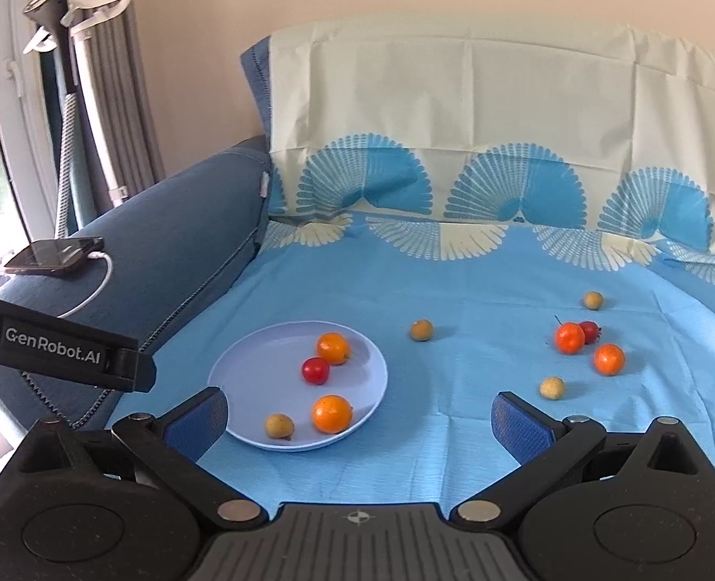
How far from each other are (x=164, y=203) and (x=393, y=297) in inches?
14.63

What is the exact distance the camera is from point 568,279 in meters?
0.563

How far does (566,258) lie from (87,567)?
2.270ft

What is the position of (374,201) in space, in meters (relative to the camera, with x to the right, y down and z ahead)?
(0.031, -0.164, 0.745)

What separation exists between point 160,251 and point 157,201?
114 millimetres

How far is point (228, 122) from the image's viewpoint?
96.0 centimetres

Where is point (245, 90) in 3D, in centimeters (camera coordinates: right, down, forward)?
(-27.7, -49.6, 90.0)

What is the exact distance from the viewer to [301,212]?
0.769 m

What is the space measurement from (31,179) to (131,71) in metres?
0.418

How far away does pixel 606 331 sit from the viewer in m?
0.459

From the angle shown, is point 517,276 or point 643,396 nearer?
point 643,396

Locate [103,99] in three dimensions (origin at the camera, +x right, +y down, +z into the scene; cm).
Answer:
(-62.2, -47.1, 77.8)

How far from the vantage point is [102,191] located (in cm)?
82.8

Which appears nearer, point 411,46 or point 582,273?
point 582,273

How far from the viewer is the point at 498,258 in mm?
631

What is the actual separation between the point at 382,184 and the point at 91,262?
1.663 feet

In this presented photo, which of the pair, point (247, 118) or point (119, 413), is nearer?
point (119, 413)

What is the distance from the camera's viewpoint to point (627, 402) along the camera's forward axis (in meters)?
0.357

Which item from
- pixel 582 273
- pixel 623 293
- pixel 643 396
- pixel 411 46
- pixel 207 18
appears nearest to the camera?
pixel 643 396

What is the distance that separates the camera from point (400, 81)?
0.657m

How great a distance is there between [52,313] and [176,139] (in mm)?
835

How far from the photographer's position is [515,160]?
2.164 ft

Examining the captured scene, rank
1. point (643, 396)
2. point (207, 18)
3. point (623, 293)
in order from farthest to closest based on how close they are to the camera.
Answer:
point (207, 18)
point (623, 293)
point (643, 396)
